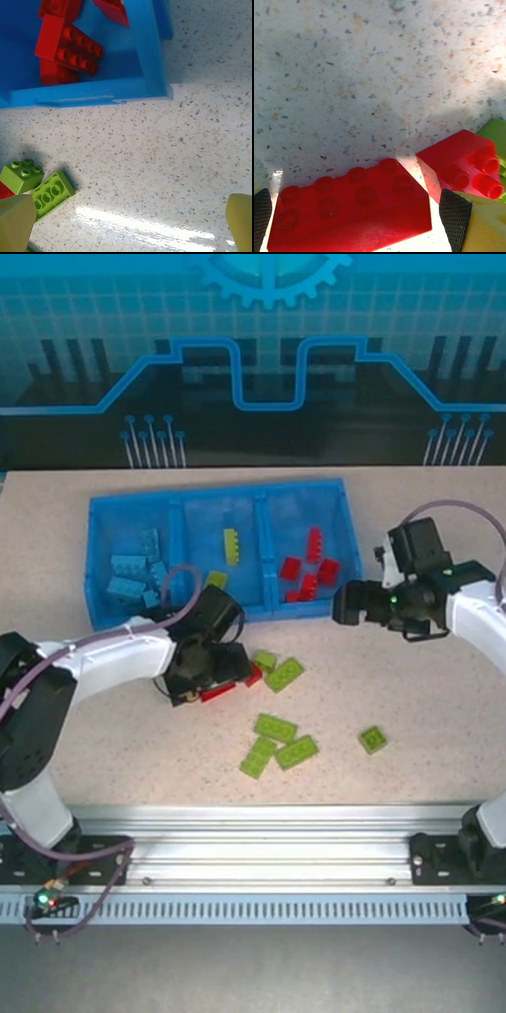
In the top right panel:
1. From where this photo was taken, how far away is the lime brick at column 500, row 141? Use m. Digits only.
0.102
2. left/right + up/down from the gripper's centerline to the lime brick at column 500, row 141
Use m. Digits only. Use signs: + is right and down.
(0.072, -0.019)
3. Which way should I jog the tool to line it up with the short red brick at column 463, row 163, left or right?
right
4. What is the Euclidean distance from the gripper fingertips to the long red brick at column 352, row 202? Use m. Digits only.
0.007
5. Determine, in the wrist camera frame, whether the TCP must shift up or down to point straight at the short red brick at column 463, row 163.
up
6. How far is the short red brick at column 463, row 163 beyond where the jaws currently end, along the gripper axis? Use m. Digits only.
0.011
